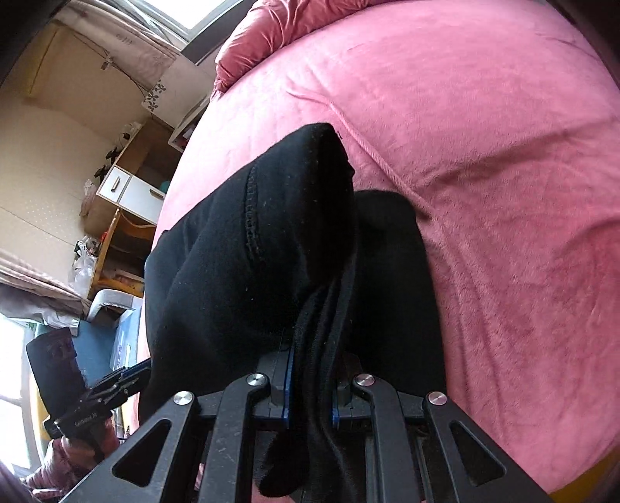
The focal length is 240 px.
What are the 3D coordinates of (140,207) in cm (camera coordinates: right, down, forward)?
(-108.2, -40.9, 124.7)

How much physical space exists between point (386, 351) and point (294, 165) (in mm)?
104

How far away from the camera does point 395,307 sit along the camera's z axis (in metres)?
0.127

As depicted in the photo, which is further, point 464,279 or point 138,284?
point 138,284

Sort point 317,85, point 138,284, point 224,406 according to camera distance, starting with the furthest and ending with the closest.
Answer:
point 138,284, point 317,85, point 224,406

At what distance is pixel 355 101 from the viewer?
220 millimetres

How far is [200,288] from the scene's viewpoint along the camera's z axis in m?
0.121

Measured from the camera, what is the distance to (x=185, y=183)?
1.527ft

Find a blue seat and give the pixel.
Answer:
[101, 348]

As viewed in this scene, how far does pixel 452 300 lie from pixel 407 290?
2.8 centimetres

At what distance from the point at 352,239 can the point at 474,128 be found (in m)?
0.155

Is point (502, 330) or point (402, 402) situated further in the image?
point (502, 330)

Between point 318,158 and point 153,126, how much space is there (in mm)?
2249

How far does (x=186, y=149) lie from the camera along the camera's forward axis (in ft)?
2.105

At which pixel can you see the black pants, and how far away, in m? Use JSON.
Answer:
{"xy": [252, 252], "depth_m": 0.108}

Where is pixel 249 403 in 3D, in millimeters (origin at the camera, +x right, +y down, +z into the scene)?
(-19, 44, 68)

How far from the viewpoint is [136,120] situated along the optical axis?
4.499ft

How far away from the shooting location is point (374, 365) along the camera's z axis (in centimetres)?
11.6

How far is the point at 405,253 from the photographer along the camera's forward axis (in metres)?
0.138
